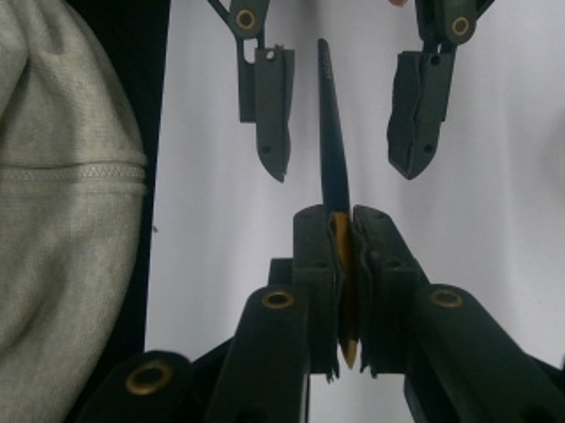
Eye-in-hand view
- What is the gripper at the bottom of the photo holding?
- A slim dark pen-like object
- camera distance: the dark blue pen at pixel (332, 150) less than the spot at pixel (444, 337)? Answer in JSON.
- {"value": false}
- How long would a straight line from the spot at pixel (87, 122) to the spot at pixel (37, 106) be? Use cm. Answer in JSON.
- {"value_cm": 3}
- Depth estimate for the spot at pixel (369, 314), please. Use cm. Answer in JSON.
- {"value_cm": 8}
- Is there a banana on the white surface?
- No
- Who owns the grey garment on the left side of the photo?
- Can't tell from the photo
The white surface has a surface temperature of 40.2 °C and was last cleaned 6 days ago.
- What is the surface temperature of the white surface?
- 40.2 °C
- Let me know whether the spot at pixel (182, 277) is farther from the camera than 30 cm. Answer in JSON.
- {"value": false}
